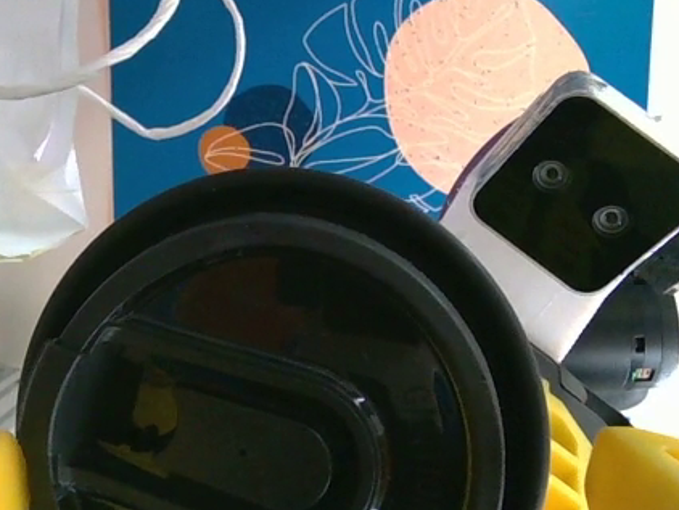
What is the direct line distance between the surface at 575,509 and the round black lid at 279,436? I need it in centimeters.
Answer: They're about 6.6 centimeters apart.
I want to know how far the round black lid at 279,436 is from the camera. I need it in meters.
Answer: The depth is 0.091 meters.
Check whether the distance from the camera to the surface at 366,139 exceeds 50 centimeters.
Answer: Yes
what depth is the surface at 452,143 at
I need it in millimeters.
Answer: Looks like 734 millimeters.
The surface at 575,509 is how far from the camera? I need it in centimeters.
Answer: It's 12.4 centimeters away.
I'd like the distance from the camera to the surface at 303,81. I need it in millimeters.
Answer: It's 721 millimeters away.
